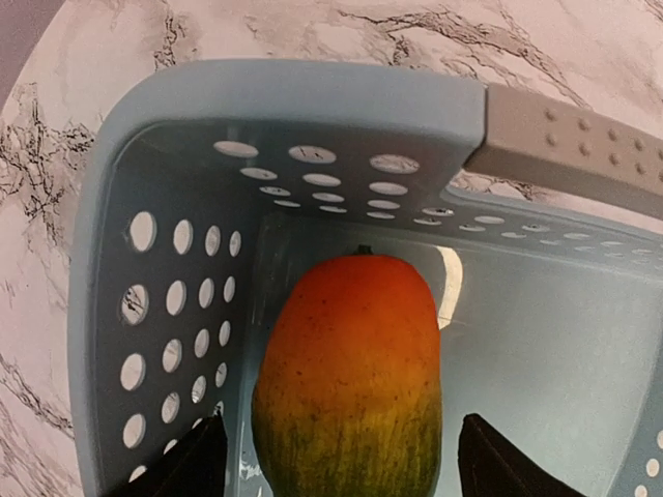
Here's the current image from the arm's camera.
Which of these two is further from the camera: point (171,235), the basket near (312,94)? Point (171,235).
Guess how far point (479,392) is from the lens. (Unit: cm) 12.2 cm.
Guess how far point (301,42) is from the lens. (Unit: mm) 133 mm.
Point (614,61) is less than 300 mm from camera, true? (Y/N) Y.
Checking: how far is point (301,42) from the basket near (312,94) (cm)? 11.1 cm.
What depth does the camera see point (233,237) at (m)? 0.106 m.
